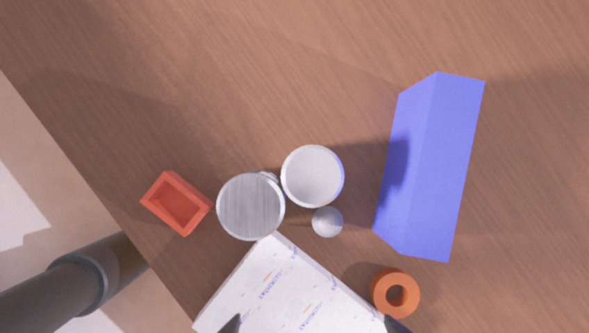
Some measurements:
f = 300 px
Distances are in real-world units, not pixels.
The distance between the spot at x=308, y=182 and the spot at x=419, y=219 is 0.128 m.
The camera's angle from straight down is 2 deg.
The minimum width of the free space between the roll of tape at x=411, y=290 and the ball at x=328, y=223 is 0.090 m.
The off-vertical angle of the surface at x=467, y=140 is 90 deg.
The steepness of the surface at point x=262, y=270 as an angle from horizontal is 0 deg.
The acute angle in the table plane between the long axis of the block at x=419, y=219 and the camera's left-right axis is 79 deg.
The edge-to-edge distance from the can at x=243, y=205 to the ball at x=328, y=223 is 0.042 m.
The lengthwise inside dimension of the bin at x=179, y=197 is 0.061 m.
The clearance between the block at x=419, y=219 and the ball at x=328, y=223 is 0.049 m.
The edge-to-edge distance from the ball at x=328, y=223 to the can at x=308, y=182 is 0.019 m.
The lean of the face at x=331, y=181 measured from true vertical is 90 deg.
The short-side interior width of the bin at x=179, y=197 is 0.037 m.
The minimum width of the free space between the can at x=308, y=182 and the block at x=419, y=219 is 0.078 m.
